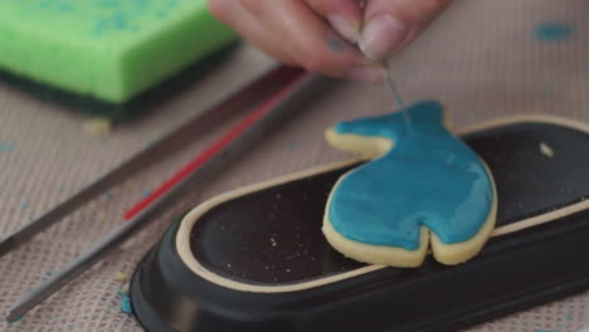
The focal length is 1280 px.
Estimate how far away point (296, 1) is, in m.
0.406
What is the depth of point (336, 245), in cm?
37.1
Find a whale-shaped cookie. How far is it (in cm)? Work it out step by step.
Location: (409, 191)
Edges: (327, 140), (493, 221)
Size in the image = sqrt((493 - 327)^2 + (221 - 140)^2) = 185 px
Physical size: about 5.5 cm
Depth = focal length * physical size / size in the image = 1280 * 5.5 / 185 = 38.1 cm
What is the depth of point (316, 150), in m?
0.467
